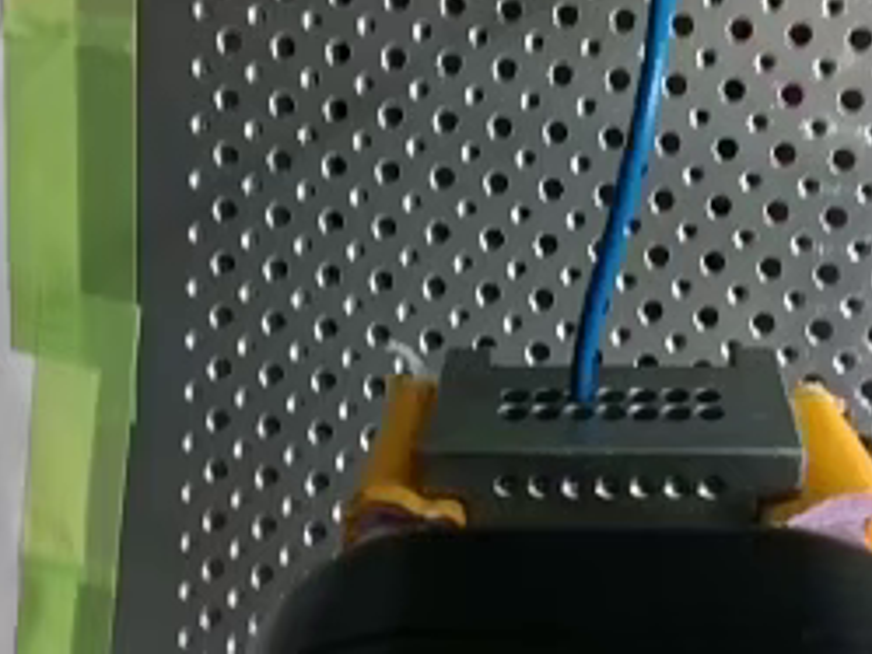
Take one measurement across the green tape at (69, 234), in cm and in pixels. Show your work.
Physical size ≈ 4.8 cm
Edge pixels: (12, 234), (134, 234)
Apparent size = 134 − 12 = 122 px
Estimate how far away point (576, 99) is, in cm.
36.9
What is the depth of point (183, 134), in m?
0.386
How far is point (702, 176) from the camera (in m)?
0.374
